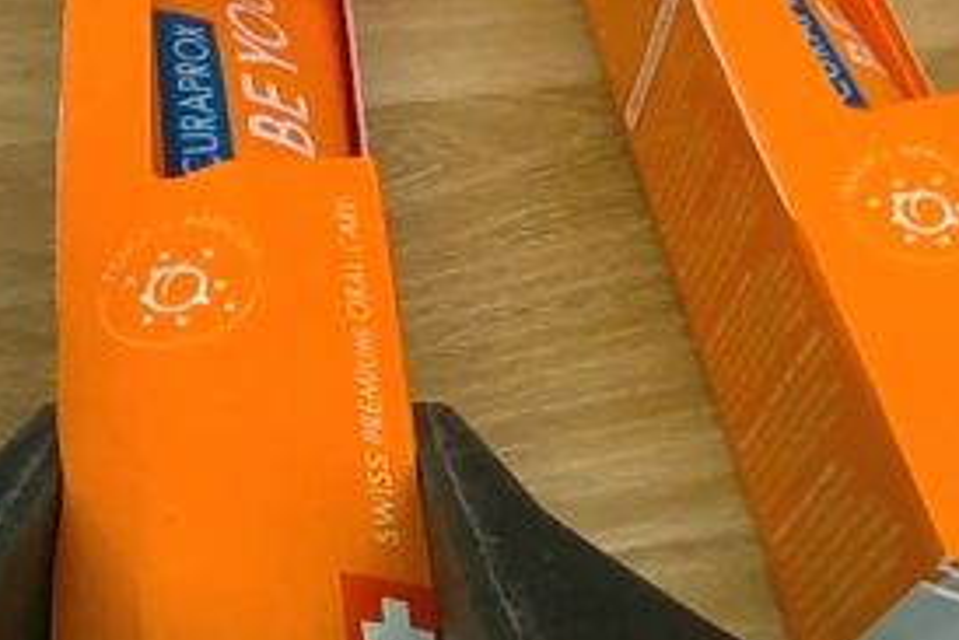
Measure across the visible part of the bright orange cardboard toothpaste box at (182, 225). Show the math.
True size: about 3.3 cm
Edge pixels: (60, 232), (385, 215)
Size in pixels = sqrt((385 - 60)^2 + (232 - 215)^2) = 325 px
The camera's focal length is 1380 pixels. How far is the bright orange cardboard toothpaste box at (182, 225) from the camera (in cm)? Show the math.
Distance from the camera = focal length * true size / size in pixels = 1380 * 3.3 / 325 = 14.0 cm
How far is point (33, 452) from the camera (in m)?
0.125
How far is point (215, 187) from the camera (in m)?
0.140
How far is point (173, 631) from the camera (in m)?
0.108
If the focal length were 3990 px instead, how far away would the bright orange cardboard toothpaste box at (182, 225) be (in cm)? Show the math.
Distance from the camera = focal length * true size / size in pixels = 3990 * 3.3 / 325 = 40.5 cm
